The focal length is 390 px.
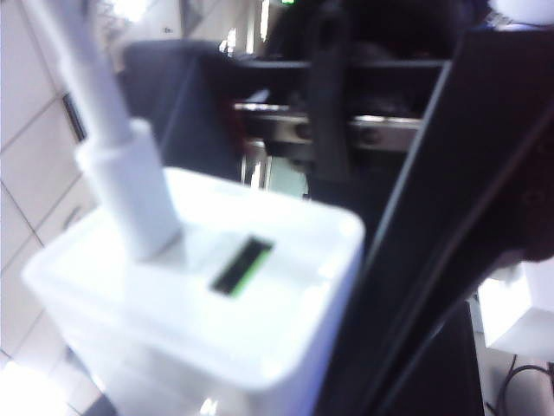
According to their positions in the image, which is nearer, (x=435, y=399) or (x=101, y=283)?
(x=101, y=283)

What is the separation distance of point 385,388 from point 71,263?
5.5 cm

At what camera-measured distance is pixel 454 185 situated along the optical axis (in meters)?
0.058

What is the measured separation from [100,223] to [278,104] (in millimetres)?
62

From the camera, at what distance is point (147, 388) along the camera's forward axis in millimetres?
61

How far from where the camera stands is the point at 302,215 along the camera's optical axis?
6.1 centimetres

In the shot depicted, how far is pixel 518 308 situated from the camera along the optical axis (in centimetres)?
55.2

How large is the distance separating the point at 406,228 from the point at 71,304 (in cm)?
5.0

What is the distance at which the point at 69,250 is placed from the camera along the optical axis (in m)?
0.062

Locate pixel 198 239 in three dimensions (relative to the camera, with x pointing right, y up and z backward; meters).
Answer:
(-0.013, -0.005, -0.060)

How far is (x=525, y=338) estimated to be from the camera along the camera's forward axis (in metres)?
0.564

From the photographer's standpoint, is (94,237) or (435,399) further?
(435,399)

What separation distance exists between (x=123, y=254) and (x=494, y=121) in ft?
0.193

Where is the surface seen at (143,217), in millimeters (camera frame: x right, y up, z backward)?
(-20, -1, -56)

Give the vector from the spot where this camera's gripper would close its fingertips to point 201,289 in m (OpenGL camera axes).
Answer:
(-0.002, 0.027, 0.041)

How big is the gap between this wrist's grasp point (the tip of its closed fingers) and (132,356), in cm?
4.4

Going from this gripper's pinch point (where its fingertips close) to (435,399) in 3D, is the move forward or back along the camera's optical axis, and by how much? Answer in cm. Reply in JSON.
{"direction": "forward", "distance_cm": 34.4}

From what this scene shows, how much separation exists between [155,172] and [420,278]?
4.1 centimetres

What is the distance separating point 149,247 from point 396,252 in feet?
0.121

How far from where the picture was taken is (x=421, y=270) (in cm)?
5.8

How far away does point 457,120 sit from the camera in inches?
2.31

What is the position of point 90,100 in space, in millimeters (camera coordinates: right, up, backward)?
(-24, 13, -49)

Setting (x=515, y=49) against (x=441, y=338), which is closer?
(x=515, y=49)

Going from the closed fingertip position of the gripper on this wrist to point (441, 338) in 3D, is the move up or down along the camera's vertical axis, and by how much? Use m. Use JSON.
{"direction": "down", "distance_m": 0.122}

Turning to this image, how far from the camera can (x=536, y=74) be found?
0.058 m
